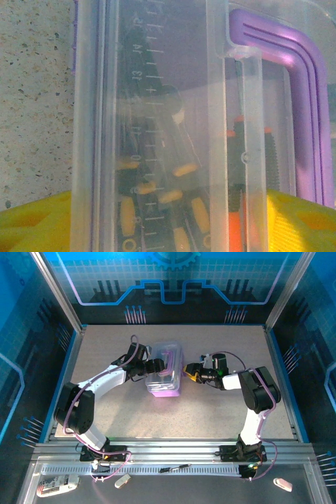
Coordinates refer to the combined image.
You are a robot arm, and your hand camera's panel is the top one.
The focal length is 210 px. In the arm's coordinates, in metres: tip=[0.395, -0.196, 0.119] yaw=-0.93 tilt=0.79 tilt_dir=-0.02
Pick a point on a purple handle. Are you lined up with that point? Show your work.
Purple handle: pixel (307, 104)
Going straight down, the gripper lands at: (170, 200)
Gap right in the image: about 0.101 m
Gap up in the image: about 0.054 m
Image right, in the arm's axes = (cos(yaw), sin(yaw)) = (cos(-0.93), sin(-0.93)) = (0.598, -0.802)
Image up, in the arm's axes = (-sin(yaw), cos(yaw)) = (0.802, 0.598)
Move = gap right * image right + gap up * image up = 0.101 * (0.598, -0.802) + 0.054 * (0.802, 0.598) = (0.104, -0.049) m
Goal = tip + move = (0.395, -0.196) + (0.104, -0.049) = (0.499, -0.245) m
Length of the move = sqrt(0.104^2 + (-0.049)^2) = 0.115 m
Lined up (within 0.02 m)? 0.115 >= 0.02, so no
